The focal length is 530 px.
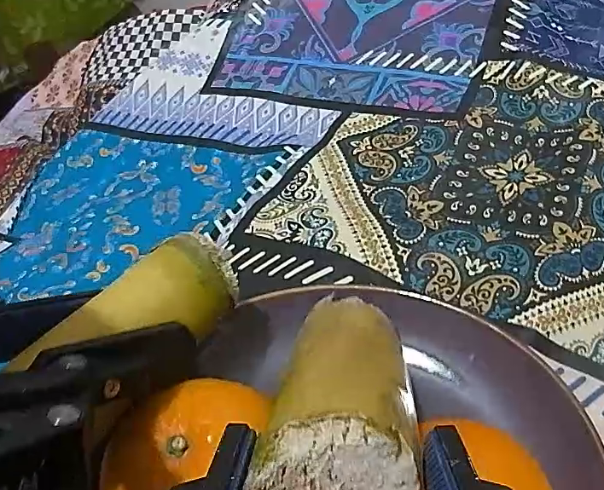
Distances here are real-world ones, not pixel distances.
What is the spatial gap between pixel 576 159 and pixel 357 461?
0.710 ft

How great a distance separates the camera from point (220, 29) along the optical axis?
0.404m

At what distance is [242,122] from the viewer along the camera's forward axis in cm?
36.5

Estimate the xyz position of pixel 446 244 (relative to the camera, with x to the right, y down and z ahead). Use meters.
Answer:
(0.068, -0.001, 0.242)

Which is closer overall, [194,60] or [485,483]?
[485,483]

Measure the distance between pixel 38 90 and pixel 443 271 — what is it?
0.983 m

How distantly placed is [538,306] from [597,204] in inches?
2.66

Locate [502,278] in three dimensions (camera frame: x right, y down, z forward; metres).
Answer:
(0.089, 0.013, 0.222)

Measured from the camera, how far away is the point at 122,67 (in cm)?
79.2

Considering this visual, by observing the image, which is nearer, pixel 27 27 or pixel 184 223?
pixel 184 223

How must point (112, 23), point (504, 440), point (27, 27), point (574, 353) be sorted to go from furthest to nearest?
point (112, 23)
point (27, 27)
point (574, 353)
point (504, 440)

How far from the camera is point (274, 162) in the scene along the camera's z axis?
0.321 meters

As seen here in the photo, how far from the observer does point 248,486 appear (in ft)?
0.316

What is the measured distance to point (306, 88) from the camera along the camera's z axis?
1.178 ft

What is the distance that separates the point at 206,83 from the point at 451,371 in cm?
30.5

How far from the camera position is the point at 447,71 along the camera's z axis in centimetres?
31.9

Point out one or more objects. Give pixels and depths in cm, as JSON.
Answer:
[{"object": "dark brown plate", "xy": [519, 364], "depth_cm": 17.7}]

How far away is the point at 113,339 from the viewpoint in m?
0.137
